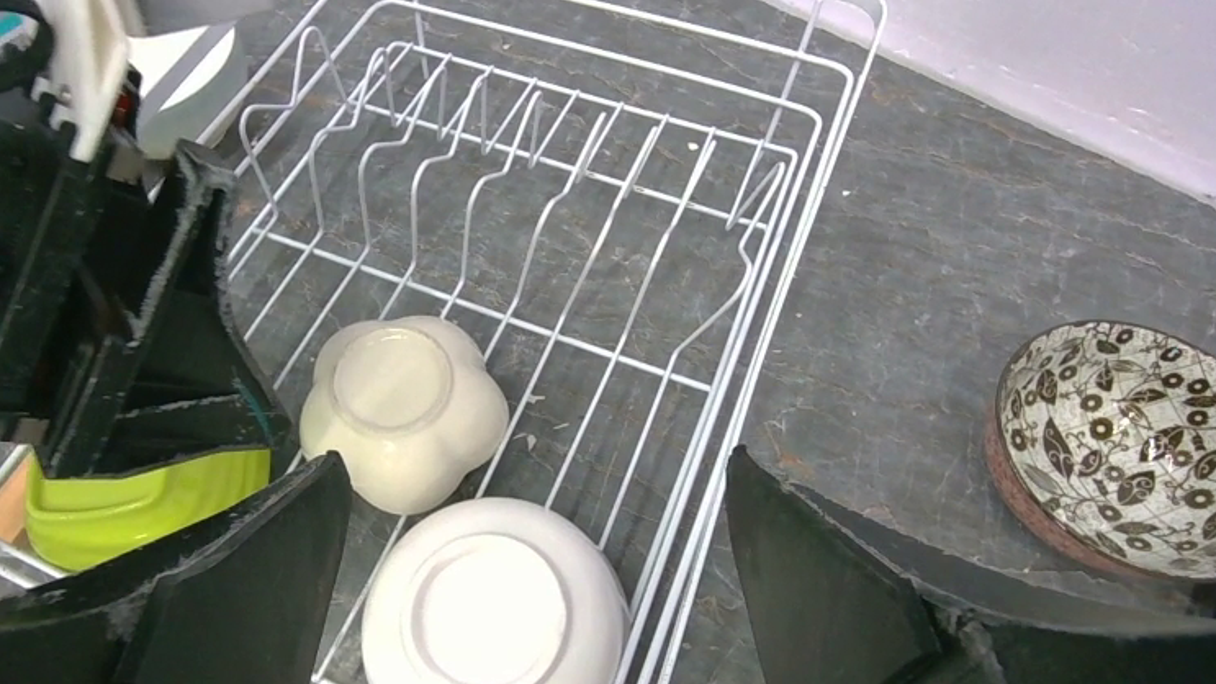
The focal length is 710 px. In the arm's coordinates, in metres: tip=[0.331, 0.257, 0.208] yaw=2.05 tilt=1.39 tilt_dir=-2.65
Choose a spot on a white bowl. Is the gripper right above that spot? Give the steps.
White bowl: pixel (495, 648)
Spot straight below the gripper: (547, 593)
Error right in the picture ≈ -0.019 m
Error up in the picture ≈ -0.018 m
Picture right, in the arm's axes = (cos(yaw), sin(yaw)) = (cos(2.05), sin(2.05)) = (-0.461, 0.887)
Picture up, in the arm's axes = (-sin(yaw), cos(yaw)) = (-0.887, -0.461)
Move = error right * picture right + error up * picture up = -0.019 * (-0.461, 0.887) + (-0.018) * (-0.887, -0.461) = (0.025, -0.009) m
New position = tip + move = (0.331, 0.257) + (0.025, -0.009) = (0.356, 0.248) m
Distance to move = sqrt(0.025^2 + (-0.009)^2) = 0.027 m
Lined up (within 0.02 m)? 0.027 >= 0.02, so no
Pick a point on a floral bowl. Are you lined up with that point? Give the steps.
Floral bowl: pixel (1120, 434)
Spot straight below the gripper: (547, 593)
Error right in the picture ≈ 0.275 m
Error up in the picture ≈ 0.086 m
Picture right, in the arm's axes = (cos(yaw), sin(yaw)) = (cos(2.05), sin(2.05)) = (-0.461, 0.887)
Picture up, in the arm's axes = (-sin(yaw), cos(yaw)) = (-0.887, -0.461)
Move = error right * picture right + error up * picture up = 0.275 * (-0.461, 0.887) + 0.086 * (-0.887, -0.461) = (-0.203, 0.204) m
New position = tip + move = (0.331, 0.257) + (-0.203, 0.204) = (0.128, 0.461) m
Distance to move = sqrt((-0.203)^2 + 0.204^2) = 0.288 m
Lined up (within 0.02 m)? 0.288 >= 0.02, so no
